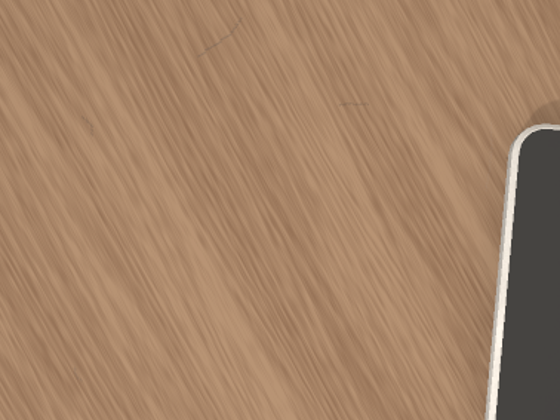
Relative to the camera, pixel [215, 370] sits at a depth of 0.225 metres.
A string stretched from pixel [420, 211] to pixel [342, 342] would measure 0.054 metres.
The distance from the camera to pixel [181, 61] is 0.233 metres.
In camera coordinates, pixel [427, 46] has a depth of 0.224 metres.
